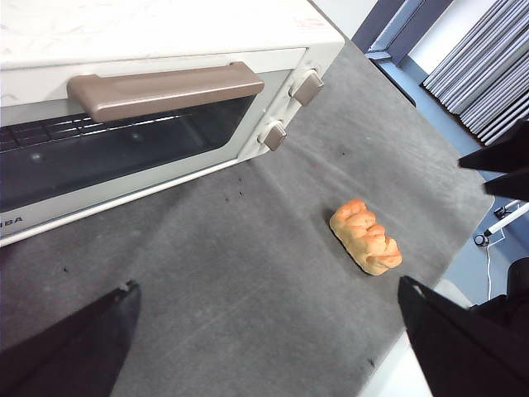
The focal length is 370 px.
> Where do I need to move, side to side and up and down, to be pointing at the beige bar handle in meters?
left by 0.063; up by 0.054
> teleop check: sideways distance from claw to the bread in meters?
right by 0.121
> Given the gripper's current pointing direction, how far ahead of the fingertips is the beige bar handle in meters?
0.129
